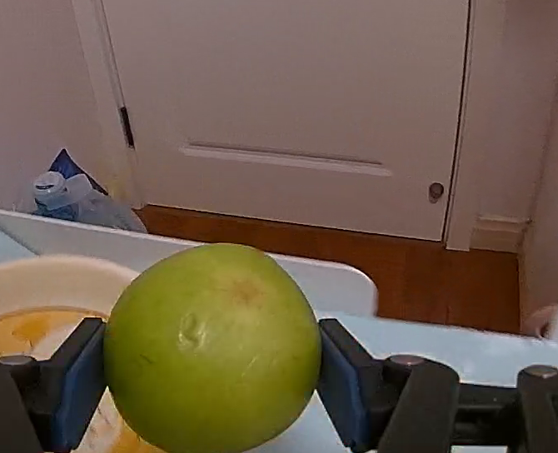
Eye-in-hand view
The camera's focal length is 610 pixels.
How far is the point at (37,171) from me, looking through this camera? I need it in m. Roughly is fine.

1.2 metres.

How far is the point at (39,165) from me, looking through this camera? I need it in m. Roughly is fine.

1.2 metres.

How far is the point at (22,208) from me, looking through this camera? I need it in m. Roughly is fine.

1.2 metres.

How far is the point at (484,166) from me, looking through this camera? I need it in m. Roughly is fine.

1.3 metres.

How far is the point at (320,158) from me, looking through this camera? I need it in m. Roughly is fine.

1.4 metres.

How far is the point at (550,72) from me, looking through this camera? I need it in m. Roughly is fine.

1.1 metres.

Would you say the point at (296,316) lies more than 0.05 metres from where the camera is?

Yes.

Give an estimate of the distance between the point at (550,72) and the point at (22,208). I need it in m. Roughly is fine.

1.1 metres.

